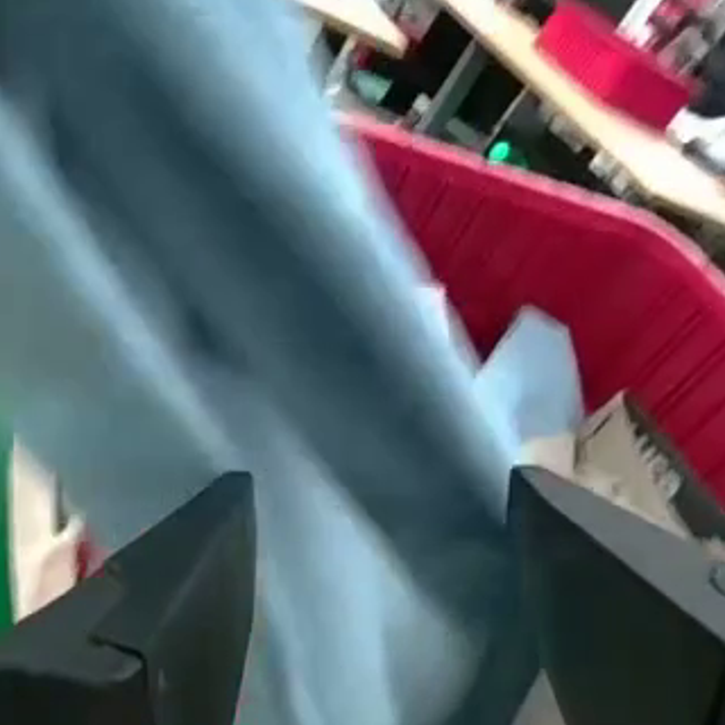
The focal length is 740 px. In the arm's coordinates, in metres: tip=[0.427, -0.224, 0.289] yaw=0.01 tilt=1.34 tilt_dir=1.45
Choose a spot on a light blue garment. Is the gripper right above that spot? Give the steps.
Light blue garment: at (146, 275)
Going straight down, the gripper lands: below the picture
Error right in the picture ≈ -0.043 m
Error up in the picture ≈ 0.034 m
Picture right, in the arm's axes = (cos(yaw), sin(yaw)) = (cos(0.01), sin(0.01)) = (1.000, 0.010)
Picture up, in the arm's axes = (-sin(yaw), cos(yaw)) = (-0.010, 1.000)
Move = error right × picture right + error up × picture up = -0.043 × (1.000, 0.010) + 0.034 × (-0.010, 1.000) = (-0.043, 0.034) m
New position = tip + move = (0.427, -0.224) + (-0.043, 0.034) = (0.384, -0.190) m
Distance to move = √((-0.043)² + 0.034²) = 0.055 m
Lined up (within 0.02 m)? 0.055 ≥ 0.02, so no
